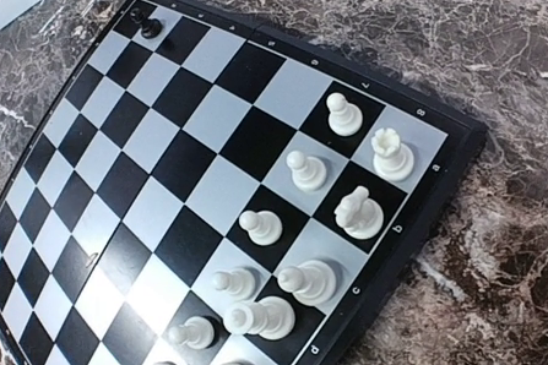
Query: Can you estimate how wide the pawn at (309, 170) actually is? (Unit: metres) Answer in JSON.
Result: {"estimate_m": 0.015}
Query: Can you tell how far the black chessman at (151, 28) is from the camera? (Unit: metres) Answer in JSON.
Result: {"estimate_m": 0.255}
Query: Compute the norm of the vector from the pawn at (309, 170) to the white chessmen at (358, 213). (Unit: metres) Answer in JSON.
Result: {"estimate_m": 0.038}
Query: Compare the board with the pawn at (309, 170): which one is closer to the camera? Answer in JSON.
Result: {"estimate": "pawn"}
